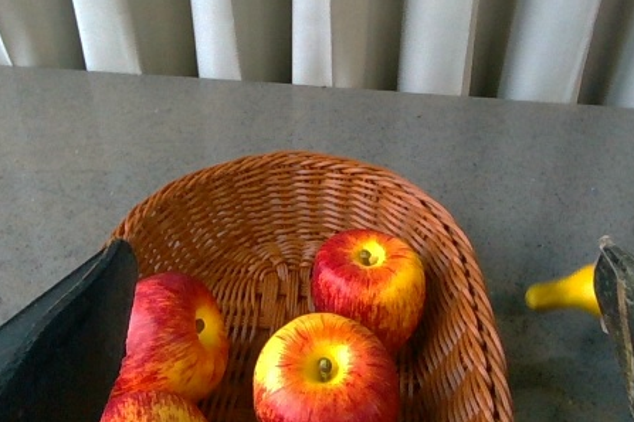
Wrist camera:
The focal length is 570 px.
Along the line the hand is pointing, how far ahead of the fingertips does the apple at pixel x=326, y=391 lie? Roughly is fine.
The apple at pixel x=326, y=391 is 9 centimeters ahead.
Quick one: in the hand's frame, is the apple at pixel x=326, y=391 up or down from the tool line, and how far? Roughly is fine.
The gripper should go 16 centimeters down.
